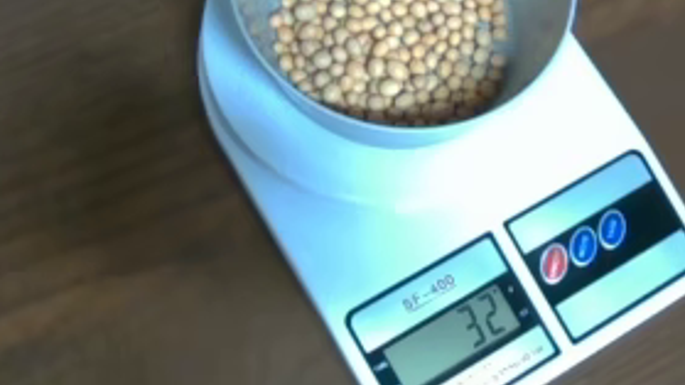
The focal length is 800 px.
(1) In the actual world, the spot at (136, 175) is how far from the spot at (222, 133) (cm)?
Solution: 4cm
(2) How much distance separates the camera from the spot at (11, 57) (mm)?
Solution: 354mm
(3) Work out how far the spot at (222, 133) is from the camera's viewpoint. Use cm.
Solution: 32cm
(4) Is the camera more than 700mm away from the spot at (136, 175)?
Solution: no
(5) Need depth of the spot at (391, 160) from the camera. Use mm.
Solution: 296mm
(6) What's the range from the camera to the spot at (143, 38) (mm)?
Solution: 359mm
